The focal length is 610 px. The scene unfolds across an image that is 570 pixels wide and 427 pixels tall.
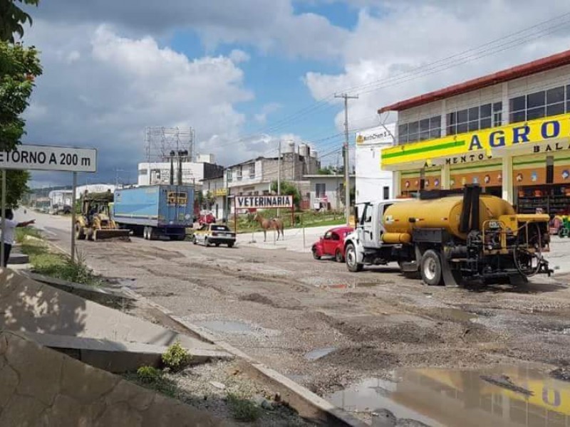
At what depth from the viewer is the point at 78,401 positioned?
13.6 ft

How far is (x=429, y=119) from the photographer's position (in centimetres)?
4194

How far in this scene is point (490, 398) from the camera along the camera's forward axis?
6.48 metres

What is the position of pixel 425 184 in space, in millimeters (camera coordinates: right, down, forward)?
(9482, -1954, 41219)

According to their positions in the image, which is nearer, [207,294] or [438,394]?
[438,394]

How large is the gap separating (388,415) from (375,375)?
1.43m

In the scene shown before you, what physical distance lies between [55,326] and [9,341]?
3952 mm

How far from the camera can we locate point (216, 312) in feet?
38.1

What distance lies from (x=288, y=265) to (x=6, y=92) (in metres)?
16.1

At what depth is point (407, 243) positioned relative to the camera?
1853cm

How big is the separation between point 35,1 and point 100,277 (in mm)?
13668

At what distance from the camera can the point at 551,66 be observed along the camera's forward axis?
3158 centimetres

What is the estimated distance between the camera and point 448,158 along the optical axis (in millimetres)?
38031

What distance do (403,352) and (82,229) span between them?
122 ft

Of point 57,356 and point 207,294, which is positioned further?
point 207,294

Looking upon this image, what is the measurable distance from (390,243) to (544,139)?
15.5 m

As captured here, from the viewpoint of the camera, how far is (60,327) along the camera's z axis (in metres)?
8.01

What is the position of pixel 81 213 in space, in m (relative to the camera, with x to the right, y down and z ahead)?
(-14.95, -0.03, 44.72)

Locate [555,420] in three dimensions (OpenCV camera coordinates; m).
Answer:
(2.56, 1.97, 5.77)

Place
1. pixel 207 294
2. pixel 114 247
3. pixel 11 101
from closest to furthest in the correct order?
pixel 11 101, pixel 207 294, pixel 114 247

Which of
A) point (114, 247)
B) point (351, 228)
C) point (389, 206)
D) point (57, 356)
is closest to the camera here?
point (57, 356)

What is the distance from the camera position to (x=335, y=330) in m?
10.0

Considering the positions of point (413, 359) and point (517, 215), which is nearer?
point (413, 359)
